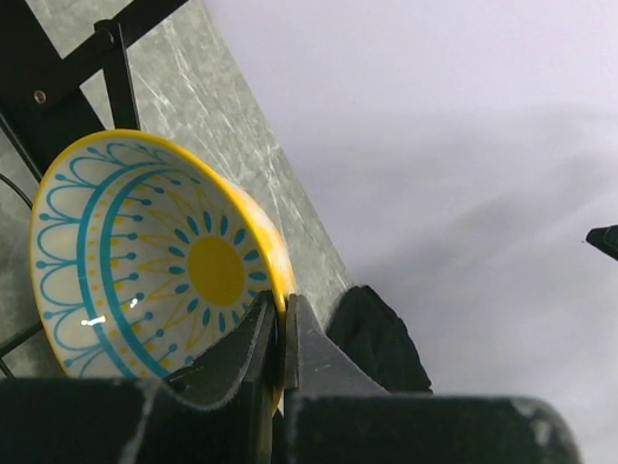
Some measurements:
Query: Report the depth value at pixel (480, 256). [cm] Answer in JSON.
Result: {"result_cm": 62.1}
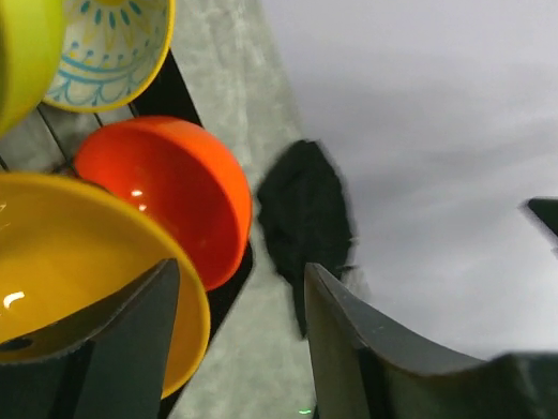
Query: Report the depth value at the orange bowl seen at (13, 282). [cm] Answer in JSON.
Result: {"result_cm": 18.6}
